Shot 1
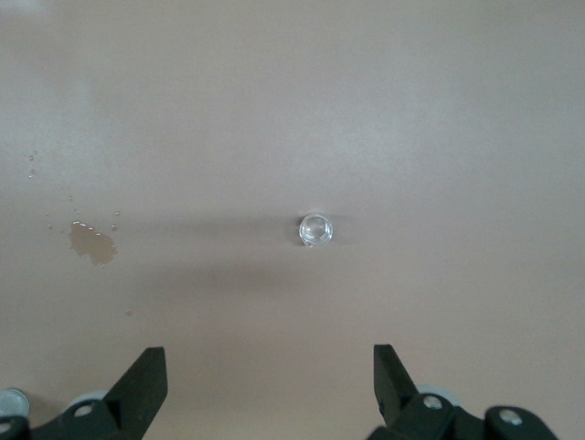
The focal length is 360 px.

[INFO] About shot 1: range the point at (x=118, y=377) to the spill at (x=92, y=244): 25.1cm
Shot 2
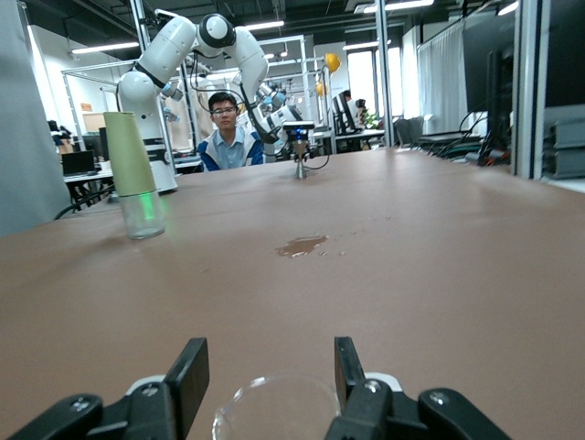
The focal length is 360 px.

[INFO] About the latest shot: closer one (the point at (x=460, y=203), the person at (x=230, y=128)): The point at (x=460, y=203)
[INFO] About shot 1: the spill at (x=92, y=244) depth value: 61.5cm
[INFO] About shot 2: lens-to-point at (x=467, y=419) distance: 9.6cm
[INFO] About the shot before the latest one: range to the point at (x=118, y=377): 64.7cm
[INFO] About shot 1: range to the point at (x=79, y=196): 60.5cm
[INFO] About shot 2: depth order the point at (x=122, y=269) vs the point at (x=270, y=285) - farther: The point at (x=122, y=269)
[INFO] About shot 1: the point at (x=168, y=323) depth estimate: 63.1cm
